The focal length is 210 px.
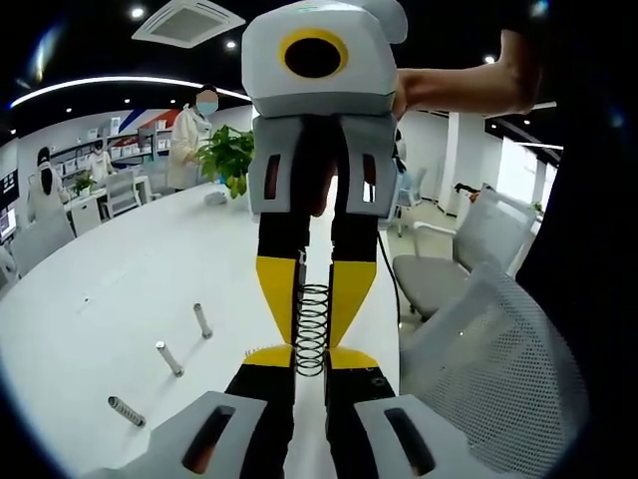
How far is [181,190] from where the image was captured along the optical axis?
1.275 meters

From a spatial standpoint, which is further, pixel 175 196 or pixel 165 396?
pixel 175 196

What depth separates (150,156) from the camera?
297.1 cm

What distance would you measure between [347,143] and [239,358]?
0.264 metres

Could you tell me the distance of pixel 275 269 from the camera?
10.1 cm

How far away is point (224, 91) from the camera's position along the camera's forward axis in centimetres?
394.7

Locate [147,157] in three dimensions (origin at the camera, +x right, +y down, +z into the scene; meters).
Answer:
(-3.322, -1.813, 2.942)

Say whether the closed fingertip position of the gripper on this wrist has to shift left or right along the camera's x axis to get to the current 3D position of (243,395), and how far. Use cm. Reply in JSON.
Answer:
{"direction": "left", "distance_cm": 2.8}

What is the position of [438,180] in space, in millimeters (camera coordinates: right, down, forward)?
(3229, -1752, 4565)

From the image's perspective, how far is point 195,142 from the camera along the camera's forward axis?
3.964 feet

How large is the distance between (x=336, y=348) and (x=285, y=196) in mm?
83

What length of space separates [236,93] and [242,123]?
0.949m

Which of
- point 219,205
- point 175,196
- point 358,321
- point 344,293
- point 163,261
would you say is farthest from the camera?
point 175,196

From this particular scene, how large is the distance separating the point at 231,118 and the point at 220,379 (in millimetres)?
6405

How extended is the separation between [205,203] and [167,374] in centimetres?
82.1

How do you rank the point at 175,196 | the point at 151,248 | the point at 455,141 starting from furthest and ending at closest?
1. the point at 455,141
2. the point at 175,196
3. the point at 151,248

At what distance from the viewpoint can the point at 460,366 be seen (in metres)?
0.183

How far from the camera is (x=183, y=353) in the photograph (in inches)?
8.72

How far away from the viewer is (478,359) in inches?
6.71

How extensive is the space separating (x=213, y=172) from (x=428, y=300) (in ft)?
3.310

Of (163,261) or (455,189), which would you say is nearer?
(163,261)

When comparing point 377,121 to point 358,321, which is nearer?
point 377,121

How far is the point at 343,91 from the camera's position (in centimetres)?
8.1

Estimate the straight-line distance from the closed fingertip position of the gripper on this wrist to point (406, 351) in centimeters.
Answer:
20.7

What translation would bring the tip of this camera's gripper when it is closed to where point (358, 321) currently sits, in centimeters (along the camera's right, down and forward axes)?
(6.7, 5.7, 19.5)

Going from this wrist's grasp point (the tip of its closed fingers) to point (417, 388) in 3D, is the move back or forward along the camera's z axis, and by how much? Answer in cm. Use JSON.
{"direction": "forward", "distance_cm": 8.8}

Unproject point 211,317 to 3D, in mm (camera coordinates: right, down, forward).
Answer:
(-159, 110, 291)
